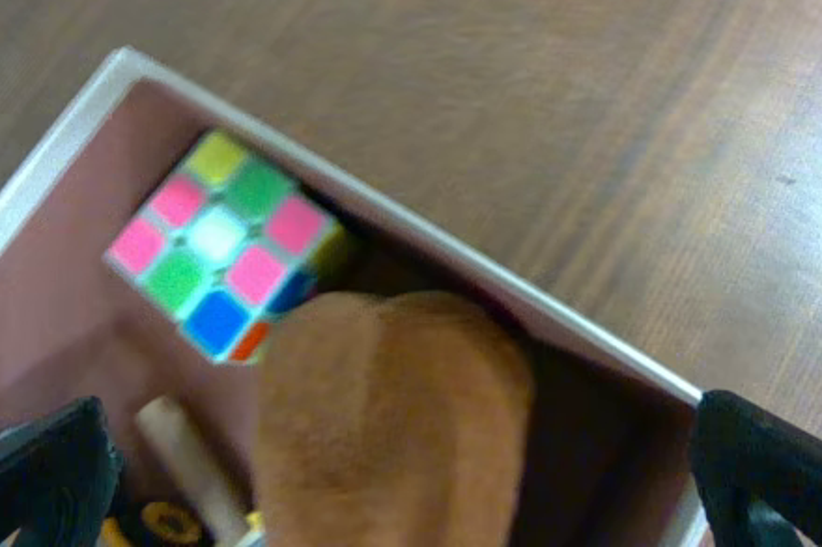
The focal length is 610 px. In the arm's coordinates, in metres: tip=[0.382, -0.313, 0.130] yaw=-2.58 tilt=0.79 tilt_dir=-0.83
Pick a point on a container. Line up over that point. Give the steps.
Container: pixel (27, 331)
Where the gripper would land: (441, 422)
Error right in the picture ≈ -0.144 m
Error up in the picture ≈ 0.026 m
Picture right, in the arm's axes = (cos(yaw), sin(yaw)) = (cos(-2.58), sin(-2.58)) = (-0.846, -0.533)
Picture up, in the arm's axes = (-sin(yaw), cos(yaw)) = (0.533, -0.846)
Move = error right * picture right + error up * picture up = -0.144 * (-0.846, -0.533) + 0.026 * (0.533, -0.846) = (0.136, 0.055) m
Goal = tip + move = (0.382, -0.313) + (0.136, 0.055) = (0.518, -0.258) m
Length of the move = sqrt(0.136^2 + 0.055^2) = 0.147 m
Lined up before the move (within 0.02 m)? 0.147 >= 0.02, so no
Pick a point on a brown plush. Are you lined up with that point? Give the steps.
Brown plush: pixel (396, 376)
Where the gripper would land: (441, 422)
Error right in the picture ≈ -0.011 m
Error up in the picture ≈ 0.011 m
Picture right, in the arm's axes = (cos(yaw), sin(yaw)) = (cos(-2.58), sin(-2.58)) = (-0.846, -0.533)
Picture up, in the arm's axes = (-sin(yaw), cos(yaw)) = (0.533, -0.846)
Move = error right * picture right + error up * picture up = -0.011 * (-0.846, -0.533) + 0.011 * (0.533, -0.846) = (0.015, -0.003) m
Goal = tip + move = (0.382, -0.313) + (0.015, -0.003) = (0.397, -0.316) m
Length of the move = sqrt(0.015^2 + (-0.003)^2) = 0.015 m
Lined up (within 0.02 m)? 0.015 < 0.02, so yes
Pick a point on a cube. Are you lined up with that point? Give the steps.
Cube: pixel (230, 247)
Where the gripper would land: (441, 422)
Error right in the picture ≈ -0.070 m
Error up in the picture ≈ 0.051 m
Picture right, in the arm's axes = (cos(yaw), sin(yaw)) = (cos(-2.58), sin(-2.58)) = (-0.846, -0.533)
Picture up, in the arm's axes = (-sin(yaw), cos(yaw)) = (0.533, -0.846)
Move = error right * picture right + error up * picture up = -0.070 * (-0.846, -0.533) + 0.051 * (0.533, -0.846) = (0.086, -0.006) m
Goal = tip + move = (0.382, -0.313) + (0.086, -0.006) = (0.468, -0.319) m
Length of the move = sqrt(0.086^2 + (-0.006)^2) = 0.086 m
Lined up (within 0.02 m)? 0.086 >= 0.02, so no
